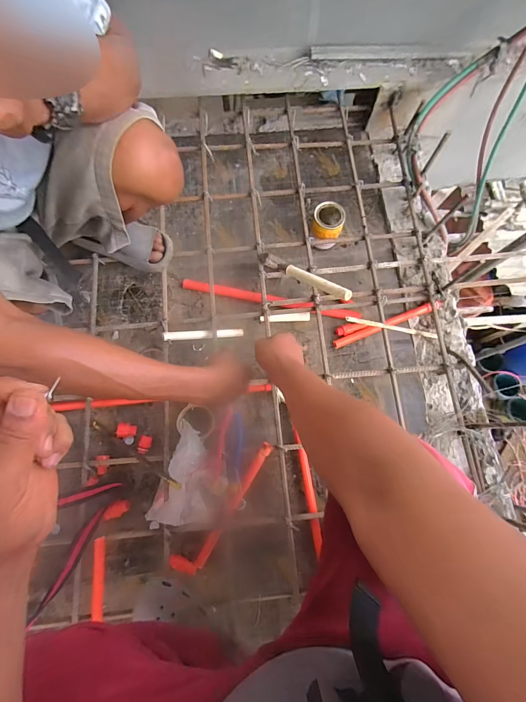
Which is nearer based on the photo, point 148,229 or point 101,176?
point 101,176

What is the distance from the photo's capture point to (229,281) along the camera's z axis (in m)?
0.952

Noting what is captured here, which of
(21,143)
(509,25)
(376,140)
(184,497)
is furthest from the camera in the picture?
(376,140)

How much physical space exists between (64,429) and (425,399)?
84.1 cm

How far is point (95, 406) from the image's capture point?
83.0 centimetres

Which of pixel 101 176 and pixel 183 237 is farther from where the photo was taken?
pixel 183 237

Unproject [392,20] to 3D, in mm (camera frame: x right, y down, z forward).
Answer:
(349, -891, 865)

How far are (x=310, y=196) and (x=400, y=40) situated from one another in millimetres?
473

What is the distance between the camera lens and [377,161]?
3.416 ft

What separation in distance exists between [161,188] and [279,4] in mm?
785

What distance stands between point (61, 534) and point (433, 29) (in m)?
1.606

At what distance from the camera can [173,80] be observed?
3.005ft

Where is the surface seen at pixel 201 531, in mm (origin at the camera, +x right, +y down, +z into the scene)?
(-145, 426, 757)

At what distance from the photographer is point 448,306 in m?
0.909

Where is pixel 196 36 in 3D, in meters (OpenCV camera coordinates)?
(-0.179, -0.847, 0.865)

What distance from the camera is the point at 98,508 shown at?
29.00 inches

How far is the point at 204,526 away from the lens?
0.744 metres

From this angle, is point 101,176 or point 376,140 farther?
point 376,140

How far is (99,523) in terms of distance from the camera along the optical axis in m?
0.724

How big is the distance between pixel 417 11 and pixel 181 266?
918 mm

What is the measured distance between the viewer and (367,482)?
29.3 centimetres

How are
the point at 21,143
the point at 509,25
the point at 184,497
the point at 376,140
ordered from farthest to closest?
1. the point at 376,140
2. the point at 509,25
3. the point at 184,497
4. the point at 21,143

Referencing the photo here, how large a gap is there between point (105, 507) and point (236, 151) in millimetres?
1056
